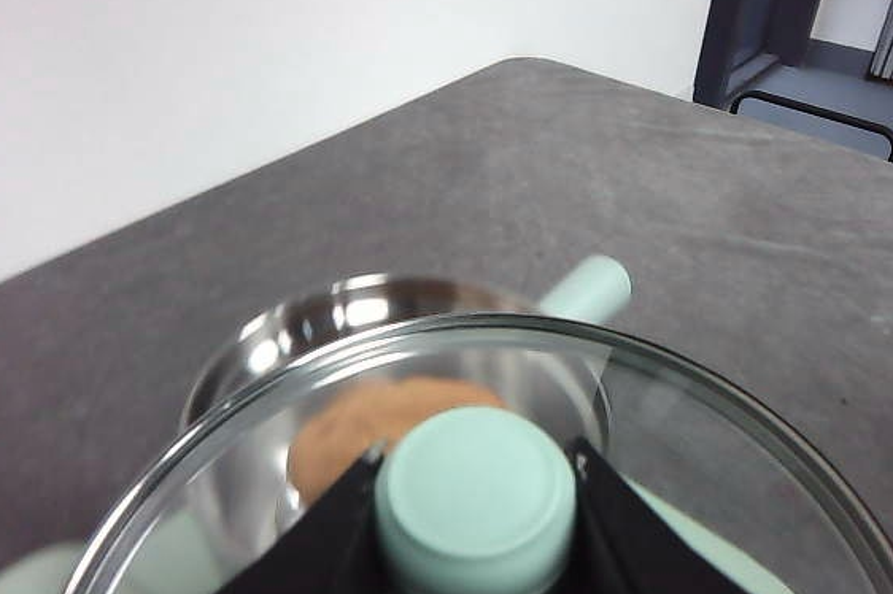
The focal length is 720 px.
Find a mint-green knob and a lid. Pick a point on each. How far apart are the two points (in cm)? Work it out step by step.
Mint-green knob: pixel (475, 507), depth ≈ 10.1 cm
Lid: pixel (723, 469), depth ≈ 16.6 cm
Gap in the image plane ≈ 5.8 cm
Depth gap = 16.6 - 10.1 = 6.5 cm
Total distance = √(gap in the image plane² + depth gap²) = √(5.8² + 6.5²) = 8.7 cm
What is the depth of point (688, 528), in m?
0.14
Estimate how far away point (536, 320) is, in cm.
18.7
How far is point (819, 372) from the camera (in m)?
0.49
